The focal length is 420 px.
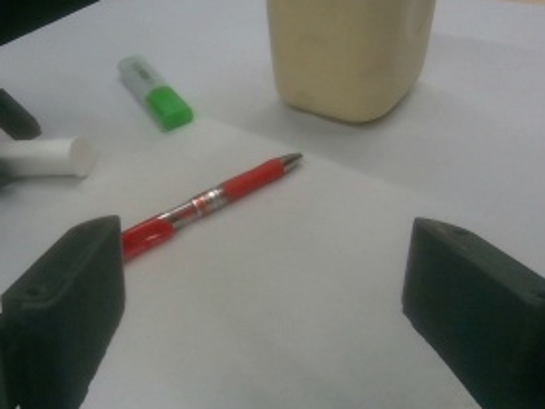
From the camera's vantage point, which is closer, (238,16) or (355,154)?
(355,154)

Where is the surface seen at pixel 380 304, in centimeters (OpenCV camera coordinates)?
(4.7, 4.4, 18.9)

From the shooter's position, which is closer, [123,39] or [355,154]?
[355,154]

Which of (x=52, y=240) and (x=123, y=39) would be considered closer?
(x=52, y=240)

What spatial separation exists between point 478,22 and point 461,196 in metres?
0.221

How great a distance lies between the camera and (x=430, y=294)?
0.093 metres

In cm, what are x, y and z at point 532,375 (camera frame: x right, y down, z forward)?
(4.2, 2.8, 7.3)

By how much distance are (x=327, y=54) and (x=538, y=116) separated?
137mm

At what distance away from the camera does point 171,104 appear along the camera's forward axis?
0.987 feet

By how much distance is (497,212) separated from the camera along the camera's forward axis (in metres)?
0.222

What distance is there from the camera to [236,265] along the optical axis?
0.683 ft

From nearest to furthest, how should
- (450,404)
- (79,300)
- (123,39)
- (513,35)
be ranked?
(79,300) < (450,404) < (513,35) < (123,39)

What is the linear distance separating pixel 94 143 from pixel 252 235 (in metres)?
0.154

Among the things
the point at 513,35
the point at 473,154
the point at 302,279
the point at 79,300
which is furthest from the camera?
the point at 513,35

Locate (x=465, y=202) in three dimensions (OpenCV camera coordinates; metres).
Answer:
(0.099, -0.001, 0.229)

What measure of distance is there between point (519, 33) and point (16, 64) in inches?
18.40

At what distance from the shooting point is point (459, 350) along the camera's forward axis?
0.085 meters

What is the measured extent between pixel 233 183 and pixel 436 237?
0.521ft

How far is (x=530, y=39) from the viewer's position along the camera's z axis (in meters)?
0.345

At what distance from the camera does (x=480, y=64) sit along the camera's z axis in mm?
326

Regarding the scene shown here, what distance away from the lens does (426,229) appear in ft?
0.307

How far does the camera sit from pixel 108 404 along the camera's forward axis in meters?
0.162

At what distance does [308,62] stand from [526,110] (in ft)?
0.463
